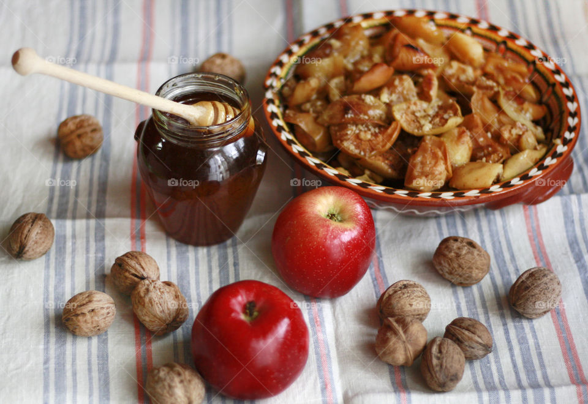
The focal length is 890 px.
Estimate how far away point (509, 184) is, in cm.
59.9
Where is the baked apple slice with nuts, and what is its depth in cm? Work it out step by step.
Position in the image: (427, 116)
Endpoints: (394, 116), (462, 116)
Span in the image = 462 - 394 = 68 px
Actual span: about 4.9 cm
Distance from the camera = focal length * actual span / span in the image = 890 * 4.9 / 68 = 64.1 cm
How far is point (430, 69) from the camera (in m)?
0.657
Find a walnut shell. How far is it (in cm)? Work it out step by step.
Position in the image: (461, 261)
Endpoints: (435, 250), (487, 271)
Span in the image = sqrt((487 - 435)^2 + (271 - 250)^2) = 56 px
Actual span: about 3.8 cm
Distance from the camera = focal length * actual span / span in the image = 890 * 3.8 / 56 = 60.4 cm
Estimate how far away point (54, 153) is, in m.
0.683
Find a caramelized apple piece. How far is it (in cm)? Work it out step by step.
Position in the image: (364, 138)
Endpoints: (332, 139), (397, 136)
Span in the image = sqrt((397 - 332)^2 + (139 - 136)^2) = 65 px
Actual span: about 4.6 cm
Distance from the camera = focal length * actual span / span in the image = 890 * 4.6 / 65 = 63.0 cm
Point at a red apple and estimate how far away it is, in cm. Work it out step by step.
Position in the image: (249, 340)
Endpoints: (234, 283), (265, 396)
Span in the image = sqrt((265 - 234)^2 + (396 - 283)^2) = 117 px
Actual span: about 7.1 cm
Distance from the camera = focal length * actual span / span in the image = 890 * 7.1 / 117 = 54.0 cm
